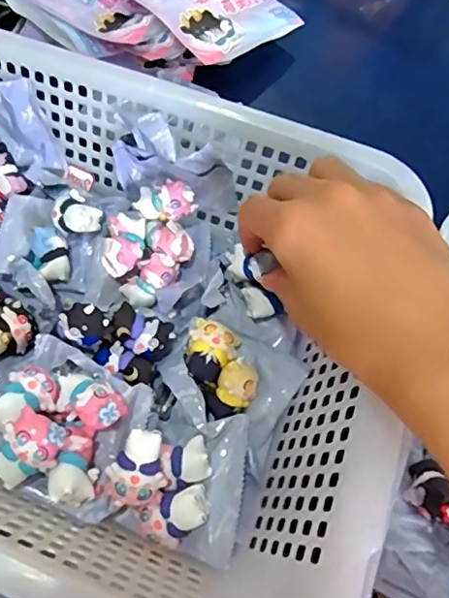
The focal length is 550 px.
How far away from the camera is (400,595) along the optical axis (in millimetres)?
323

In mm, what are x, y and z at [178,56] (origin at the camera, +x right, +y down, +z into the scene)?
(-39, -205, 447)

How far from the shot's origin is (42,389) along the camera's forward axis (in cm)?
29.1

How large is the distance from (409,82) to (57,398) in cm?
42.8

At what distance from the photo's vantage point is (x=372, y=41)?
532 mm

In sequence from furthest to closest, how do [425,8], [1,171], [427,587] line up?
[425,8]
[1,171]
[427,587]

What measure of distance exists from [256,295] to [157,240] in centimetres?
7.2

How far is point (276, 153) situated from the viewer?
0.333 meters

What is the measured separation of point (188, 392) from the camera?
12.65 inches

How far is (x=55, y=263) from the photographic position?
1.140ft

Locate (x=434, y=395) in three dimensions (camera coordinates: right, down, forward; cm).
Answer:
(7.4, 3.3, 21.0)

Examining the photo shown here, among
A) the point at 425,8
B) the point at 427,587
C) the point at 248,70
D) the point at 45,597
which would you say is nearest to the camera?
the point at 45,597

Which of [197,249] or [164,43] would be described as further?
[164,43]

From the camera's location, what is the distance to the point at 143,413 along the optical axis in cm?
31.4

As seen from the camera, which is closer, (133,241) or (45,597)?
(45,597)

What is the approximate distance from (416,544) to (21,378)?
0.730 ft

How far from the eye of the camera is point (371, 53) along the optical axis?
1.721ft

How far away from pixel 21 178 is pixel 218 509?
0.798ft

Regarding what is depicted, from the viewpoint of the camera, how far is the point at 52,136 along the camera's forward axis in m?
0.369

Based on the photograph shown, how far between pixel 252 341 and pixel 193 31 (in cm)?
26.1

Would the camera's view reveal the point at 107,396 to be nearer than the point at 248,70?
Yes

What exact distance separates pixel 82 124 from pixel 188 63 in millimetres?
145

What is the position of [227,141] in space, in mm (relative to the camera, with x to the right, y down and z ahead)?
(2, -99, 337)
